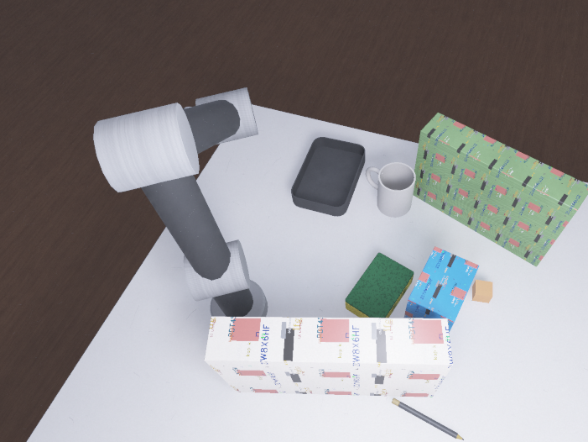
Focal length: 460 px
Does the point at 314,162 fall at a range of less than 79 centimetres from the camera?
no
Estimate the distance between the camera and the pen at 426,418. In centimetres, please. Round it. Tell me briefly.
The depth is 72 centimetres.
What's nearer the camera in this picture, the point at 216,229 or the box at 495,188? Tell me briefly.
The point at 216,229 is closest.
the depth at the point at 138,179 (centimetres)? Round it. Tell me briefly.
Roughly 47 centimetres.
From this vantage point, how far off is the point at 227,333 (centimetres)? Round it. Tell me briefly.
Depth: 63 centimetres.
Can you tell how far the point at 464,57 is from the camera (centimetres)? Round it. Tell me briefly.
The point at 464,57 sits about 212 centimetres away.
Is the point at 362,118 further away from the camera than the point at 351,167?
yes
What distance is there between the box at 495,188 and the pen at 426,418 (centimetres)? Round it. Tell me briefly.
Estimated: 39 centimetres.
